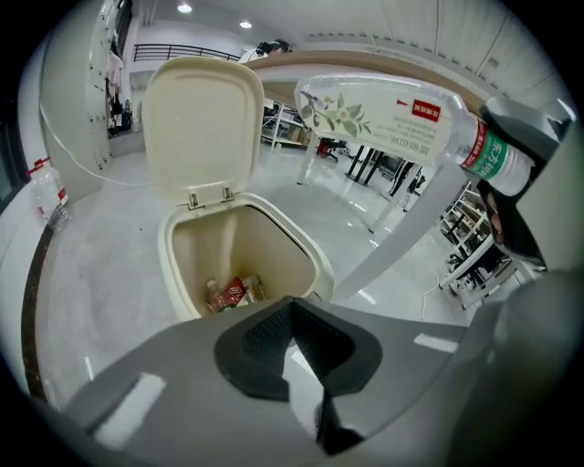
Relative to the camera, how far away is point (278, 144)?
2.726 metres

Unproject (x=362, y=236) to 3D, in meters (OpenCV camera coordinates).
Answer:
(0.582, 0.047, 1.046)

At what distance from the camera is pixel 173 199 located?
19.0 centimetres

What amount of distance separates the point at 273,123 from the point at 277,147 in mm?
879

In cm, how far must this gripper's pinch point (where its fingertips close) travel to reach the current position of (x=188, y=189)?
24.4

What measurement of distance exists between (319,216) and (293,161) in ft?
4.889

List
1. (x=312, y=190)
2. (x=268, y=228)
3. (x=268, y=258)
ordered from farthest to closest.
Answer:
(x=312, y=190) → (x=268, y=258) → (x=268, y=228)

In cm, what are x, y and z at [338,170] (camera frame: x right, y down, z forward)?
(102.0, -129.9, 270.8)

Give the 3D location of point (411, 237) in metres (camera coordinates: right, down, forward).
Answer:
(0.258, 0.014, 0.241)

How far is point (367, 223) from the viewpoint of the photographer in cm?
125.0

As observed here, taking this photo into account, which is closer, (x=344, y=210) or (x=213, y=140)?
(x=213, y=140)

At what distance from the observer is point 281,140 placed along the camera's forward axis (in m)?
2.872

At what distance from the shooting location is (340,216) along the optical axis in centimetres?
118.4

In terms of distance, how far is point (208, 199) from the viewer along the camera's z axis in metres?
0.233

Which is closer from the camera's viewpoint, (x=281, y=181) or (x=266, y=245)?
(x=266, y=245)

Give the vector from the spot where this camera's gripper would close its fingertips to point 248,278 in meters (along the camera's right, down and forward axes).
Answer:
(-0.147, 0.103, 0.318)

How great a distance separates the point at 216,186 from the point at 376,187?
10.810 ft

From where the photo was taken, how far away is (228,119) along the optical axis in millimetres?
187

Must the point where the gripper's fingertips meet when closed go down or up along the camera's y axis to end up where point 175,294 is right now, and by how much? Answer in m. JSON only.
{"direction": "down", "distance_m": 0.022}

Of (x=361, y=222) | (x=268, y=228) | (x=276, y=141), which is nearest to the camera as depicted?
(x=268, y=228)

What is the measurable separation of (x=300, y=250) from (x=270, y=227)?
0.089 m

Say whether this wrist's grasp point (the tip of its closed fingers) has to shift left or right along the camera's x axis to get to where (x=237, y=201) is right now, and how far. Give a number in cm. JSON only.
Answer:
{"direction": "left", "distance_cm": 11.9}

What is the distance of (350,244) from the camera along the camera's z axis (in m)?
0.922

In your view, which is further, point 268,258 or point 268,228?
point 268,258

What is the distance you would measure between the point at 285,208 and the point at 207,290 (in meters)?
0.777

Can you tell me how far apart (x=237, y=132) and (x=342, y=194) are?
1613mm

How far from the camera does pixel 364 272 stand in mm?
349
